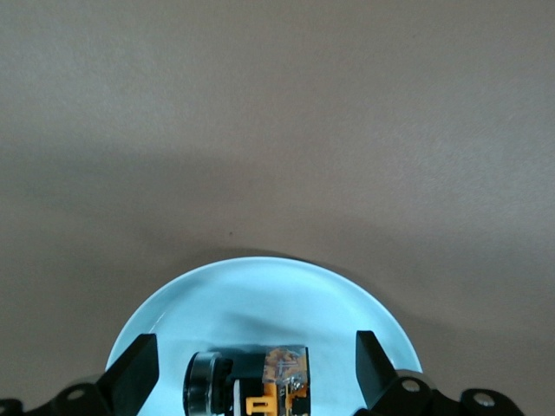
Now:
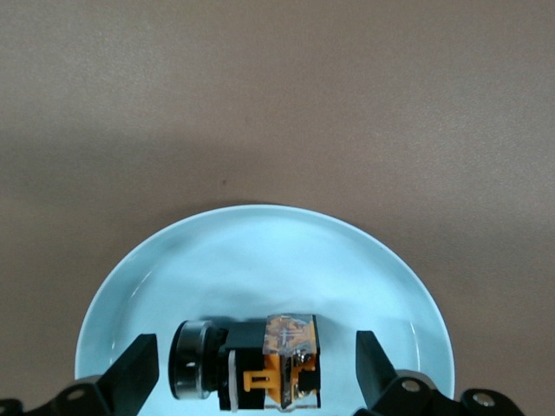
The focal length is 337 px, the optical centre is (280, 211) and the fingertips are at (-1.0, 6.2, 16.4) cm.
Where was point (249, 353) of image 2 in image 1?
[251, 382]
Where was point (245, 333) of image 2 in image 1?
[248, 364]
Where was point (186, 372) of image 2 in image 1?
[197, 397]
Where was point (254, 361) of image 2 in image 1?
[255, 389]
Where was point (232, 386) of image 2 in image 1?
[237, 410]
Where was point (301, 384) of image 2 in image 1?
[294, 409]
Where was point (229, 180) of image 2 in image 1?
[235, 232]
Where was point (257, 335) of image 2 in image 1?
[258, 366]
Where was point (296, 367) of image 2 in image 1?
[290, 394]
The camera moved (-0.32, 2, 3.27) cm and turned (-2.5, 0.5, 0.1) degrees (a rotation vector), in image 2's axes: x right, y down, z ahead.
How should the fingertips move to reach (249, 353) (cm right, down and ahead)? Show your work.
In image 1: (251, 382)
Lens distortion: small
Without the rotation = (251, 382) rotated by (2.5, -0.5, -0.1) degrees = (249, 364)
Shift in y = 364 − 353 = 11 px
Pixels from centre = 364 − 211 = 153 px
Depth = (focal length × move down − pixels from centre × move ahead) ÷ shift = (337 × 2 − 153 × 3.27) ÷ 11 = (674 − 500.31) ÷ 11 = 173.69 ÷ 11 = 15.8 cm
Right of the camera = (x − centre x) × depth ÷ focal length = (249 − 280) × 15.8 ÷ 337 = -1.5 cm
Down from the camera = (y − centre y) × depth ÷ focal length = (353 − 211) × 15.8 ÷ 337 = 6.7 cm
From the fingertips = (right, down, depth) − fingertips = (-1.5, 6.7, 15.8) − (-1.0, 6.2, 16.4) = (-0.5, 0.5, -0.6) cm
Between the fingers? yes
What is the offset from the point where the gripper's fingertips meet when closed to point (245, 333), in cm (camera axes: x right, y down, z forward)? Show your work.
In image 1: (248, 364)
Lens distortion: small
Without the rotation = (248, 364) rotated by (2.5, -0.5, -0.1) degrees = (246, 347)
Shift in y = 347 − 333 = 14 px
Pixels from centre = 347 − 211 = 136 px
Depth = (focal length × move down − pixels from centre × move ahead) ÷ shift = (337 × 2 − 136 × 3.27) ÷ 14 = (674 − 444.72) ÷ 14 = 229.28 ÷ 14 = 16.4 cm
Right of the camera = (x − centre x) × depth ÷ focal length = (245 − 280) × 16.4 ÷ 337 = -1.7 cm
Down from the camera = (y − centre y) × depth ÷ focal length = (333 − 211) × 16.4 ÷ 337 = 5.9 cm
From the fingertips = (right, down, depth) − fingertips = (-1.7, 5.9, 16.4) − (-1.0, 6.2, 16.4) = (-0.7, -0.3, 0.0) cm
Between the fingers? yes
